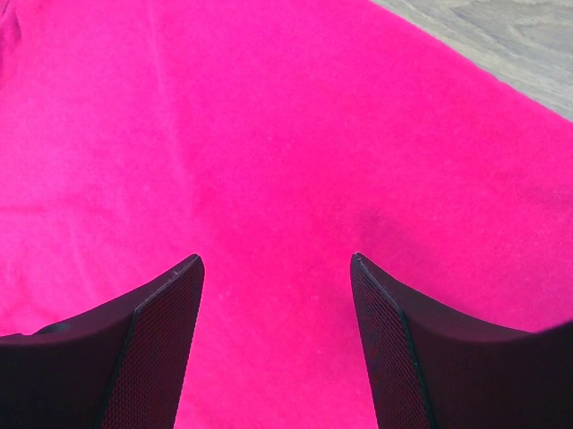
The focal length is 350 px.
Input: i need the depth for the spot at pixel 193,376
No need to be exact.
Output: 0.30m.
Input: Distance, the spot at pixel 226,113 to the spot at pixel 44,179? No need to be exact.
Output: 0.21m.
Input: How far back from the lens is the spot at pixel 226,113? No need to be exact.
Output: 0.28m.
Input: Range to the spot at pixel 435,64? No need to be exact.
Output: 0.23m.
